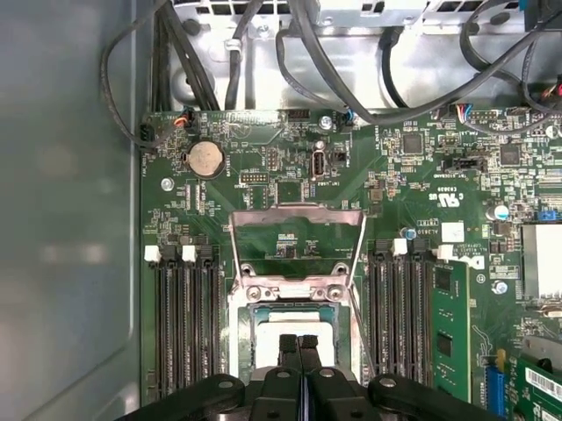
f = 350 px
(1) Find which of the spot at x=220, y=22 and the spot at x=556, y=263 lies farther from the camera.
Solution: the spot at x=220, y=22
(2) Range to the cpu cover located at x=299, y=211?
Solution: approximately 0.201 m
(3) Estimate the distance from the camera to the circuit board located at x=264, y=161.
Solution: approximately 0.208 m
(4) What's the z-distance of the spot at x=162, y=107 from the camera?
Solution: approximately 0.223 m
